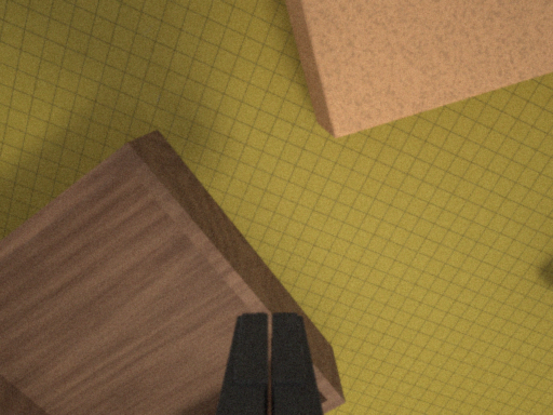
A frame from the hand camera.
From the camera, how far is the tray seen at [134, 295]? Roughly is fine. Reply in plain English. Estimated at 24 cm.
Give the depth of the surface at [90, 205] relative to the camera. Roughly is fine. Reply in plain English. Around 22 cm.
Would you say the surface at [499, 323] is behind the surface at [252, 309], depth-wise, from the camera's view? Yep.
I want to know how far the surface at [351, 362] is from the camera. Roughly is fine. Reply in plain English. I'd say 27 cm.
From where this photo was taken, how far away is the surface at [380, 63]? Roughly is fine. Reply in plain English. Depth: 14 cm.
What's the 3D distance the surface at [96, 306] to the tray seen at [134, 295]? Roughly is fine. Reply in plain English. They're about 3 cm apart.
